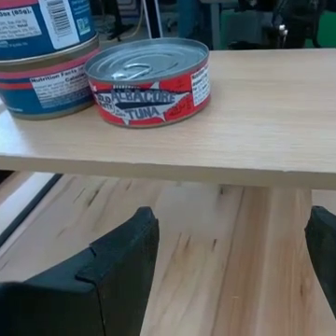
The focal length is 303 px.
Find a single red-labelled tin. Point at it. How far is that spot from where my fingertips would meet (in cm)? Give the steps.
Where the fingertips would meet: at (231, 223), depth ~ 11.0 cm
Single red-labelled tin: at (150, 83), depth ~ 16.3 cm
Forward = object depth - fingertip depth = 16.3 - 11.0 = 5.3 cm
Right of the fingertips ~ -3.8 cm
Down from the fingertips ~ -6.6 cm
Straight-line distance = sqrt(forward**2 + right**2 + down**2) = sqrt(5.3**2 + (-3.8)**2 + (-6.6)**2) = 9.3 cm
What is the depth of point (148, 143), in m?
0.170
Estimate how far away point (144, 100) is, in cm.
16.9
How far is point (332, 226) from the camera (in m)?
0.087
